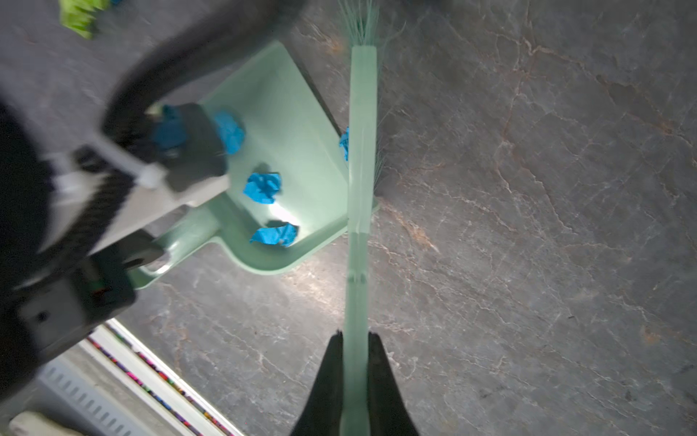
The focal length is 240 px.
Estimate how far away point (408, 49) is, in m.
0.20
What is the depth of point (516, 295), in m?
0.23
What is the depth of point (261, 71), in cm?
20.6
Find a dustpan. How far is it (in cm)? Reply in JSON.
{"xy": [291, 141], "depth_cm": 21.6}
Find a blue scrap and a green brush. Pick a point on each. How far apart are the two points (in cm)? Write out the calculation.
Blue scrap: pixel (262, 186), depth: about 21.9 cm
Green brush: pixel (354, 395), depth: about 7.2 cm
Offset across the image: about 10.8 cm
Depth offset = 21.9 - 7.2 = 14.7 cm
Total distance = sqrt(offset across the image^2 + depth offset^2) = sqrt(10.8^2 + 14.7^2) = 18.2 cm
